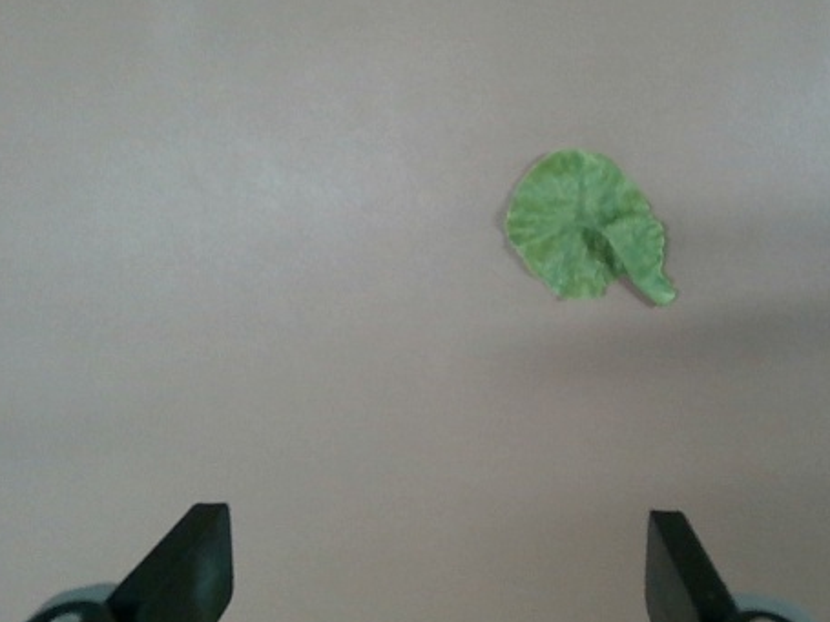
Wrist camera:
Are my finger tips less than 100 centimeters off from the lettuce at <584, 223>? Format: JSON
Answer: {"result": true}
